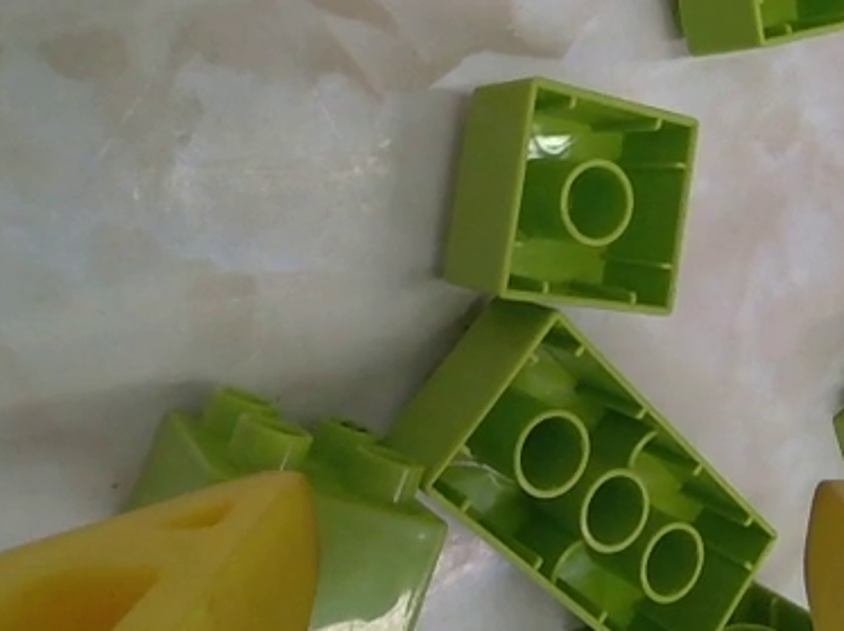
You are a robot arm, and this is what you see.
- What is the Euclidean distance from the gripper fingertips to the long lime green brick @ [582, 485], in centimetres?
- Distance is 4.4 cm.
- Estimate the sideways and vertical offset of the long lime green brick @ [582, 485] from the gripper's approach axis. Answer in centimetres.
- Move the gripper 0.3 cm to the right and 2.8 cm down.
